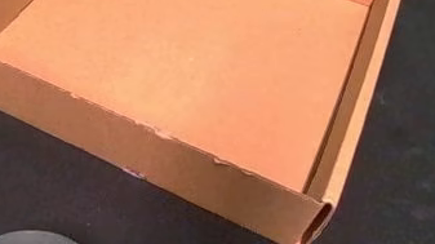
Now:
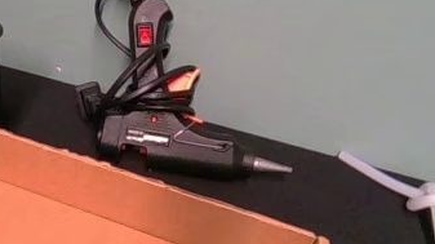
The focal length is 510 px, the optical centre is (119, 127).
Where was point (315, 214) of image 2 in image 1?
out of view
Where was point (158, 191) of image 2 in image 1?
out of view
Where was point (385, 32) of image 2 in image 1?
out of view
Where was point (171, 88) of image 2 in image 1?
out of view
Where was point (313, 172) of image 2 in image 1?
out of view
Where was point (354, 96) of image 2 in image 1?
out of view
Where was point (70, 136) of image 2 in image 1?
out of view
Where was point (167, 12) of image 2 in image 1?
out of view
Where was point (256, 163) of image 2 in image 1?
out of view
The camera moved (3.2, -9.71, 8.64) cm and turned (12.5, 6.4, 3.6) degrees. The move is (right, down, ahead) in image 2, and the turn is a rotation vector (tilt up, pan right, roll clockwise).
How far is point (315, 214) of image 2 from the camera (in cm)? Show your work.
In image 1: out of view, so can't triangulate
Depth by eye ~ 31.6 cm
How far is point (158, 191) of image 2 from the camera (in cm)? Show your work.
In image 1: out of view, so can't triangulate
Depth by eye ~ 27.5 cm
